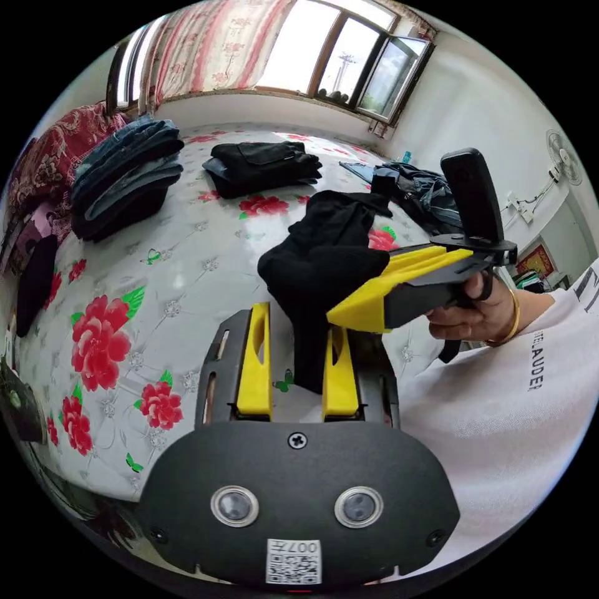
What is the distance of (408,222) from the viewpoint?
0.76 metres

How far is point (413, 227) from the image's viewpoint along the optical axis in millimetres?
756

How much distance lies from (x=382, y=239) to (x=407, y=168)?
30.64 inches

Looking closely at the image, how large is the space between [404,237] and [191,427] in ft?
2.98

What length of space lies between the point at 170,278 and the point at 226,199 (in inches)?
13.77

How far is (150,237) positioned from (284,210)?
429 millimetres

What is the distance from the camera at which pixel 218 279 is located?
1.178 feet

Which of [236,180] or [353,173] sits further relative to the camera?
[353,173]

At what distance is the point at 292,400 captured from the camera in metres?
0.27

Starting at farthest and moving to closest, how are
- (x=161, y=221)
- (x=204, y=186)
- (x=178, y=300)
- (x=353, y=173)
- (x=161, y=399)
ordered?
(x=353, y=173), (x=204, y=186), (x=161, y=221), (x=178, y=300), (x=161, y=399)

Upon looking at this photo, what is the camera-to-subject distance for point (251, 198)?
0.54 meters

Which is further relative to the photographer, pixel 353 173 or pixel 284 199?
pixel 353 173

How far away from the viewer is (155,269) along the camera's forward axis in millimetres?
330

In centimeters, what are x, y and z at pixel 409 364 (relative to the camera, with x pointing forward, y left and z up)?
(35.5, -24.9, -14.3)

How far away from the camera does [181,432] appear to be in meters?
0.20

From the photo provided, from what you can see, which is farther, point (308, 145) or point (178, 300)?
point (308, 145)

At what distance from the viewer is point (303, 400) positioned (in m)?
0.27

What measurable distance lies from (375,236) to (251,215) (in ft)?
1.44

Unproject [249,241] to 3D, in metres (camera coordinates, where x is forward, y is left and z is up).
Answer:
(0.435, 0.141, 0.164)

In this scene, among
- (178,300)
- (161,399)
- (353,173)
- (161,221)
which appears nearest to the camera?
(161,399)

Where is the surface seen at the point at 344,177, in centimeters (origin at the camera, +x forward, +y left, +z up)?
(84.9, -24.2, 72.6)

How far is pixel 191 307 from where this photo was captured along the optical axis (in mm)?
312

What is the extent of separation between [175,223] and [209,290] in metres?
0.29
